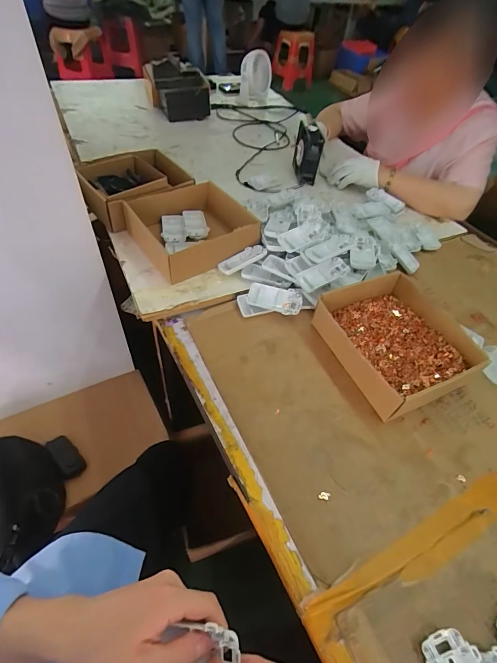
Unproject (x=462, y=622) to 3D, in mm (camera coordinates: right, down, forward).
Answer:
(223, 304, 363)

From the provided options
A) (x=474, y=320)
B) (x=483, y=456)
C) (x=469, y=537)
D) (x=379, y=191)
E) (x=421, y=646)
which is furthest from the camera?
(x=379, y=191)

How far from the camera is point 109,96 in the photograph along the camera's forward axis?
1.030 m

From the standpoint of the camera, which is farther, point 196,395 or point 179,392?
point 179,392

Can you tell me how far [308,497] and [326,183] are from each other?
768 mm

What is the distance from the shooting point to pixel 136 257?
66.9cm

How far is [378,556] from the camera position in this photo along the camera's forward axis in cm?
39.7

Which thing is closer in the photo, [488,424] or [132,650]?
[132,650]

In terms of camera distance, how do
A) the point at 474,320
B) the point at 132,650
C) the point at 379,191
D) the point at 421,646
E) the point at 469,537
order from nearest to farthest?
the point at 132,650 < the point at 421,646 < the point at 469,537 < the point at 474,320 < the point at 379,191

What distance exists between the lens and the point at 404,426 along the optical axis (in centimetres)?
50.1

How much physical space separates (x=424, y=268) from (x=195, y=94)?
0.821m

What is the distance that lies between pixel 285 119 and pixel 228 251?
703 mm

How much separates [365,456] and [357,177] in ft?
2.263

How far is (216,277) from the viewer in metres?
0.652

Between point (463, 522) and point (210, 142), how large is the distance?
3.350ft

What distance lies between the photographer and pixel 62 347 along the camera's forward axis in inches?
30.85

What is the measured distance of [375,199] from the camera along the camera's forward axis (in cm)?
85.6

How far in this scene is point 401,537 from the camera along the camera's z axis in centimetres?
41.1

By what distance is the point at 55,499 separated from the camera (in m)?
0.760

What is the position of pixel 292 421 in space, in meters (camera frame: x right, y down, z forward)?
(0.064, 0.131, 0.503)

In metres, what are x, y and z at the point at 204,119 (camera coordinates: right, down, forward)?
(-0.135, -0.653, 1.070)

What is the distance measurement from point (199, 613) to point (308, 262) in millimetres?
528

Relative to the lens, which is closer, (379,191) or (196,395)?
(196,395)
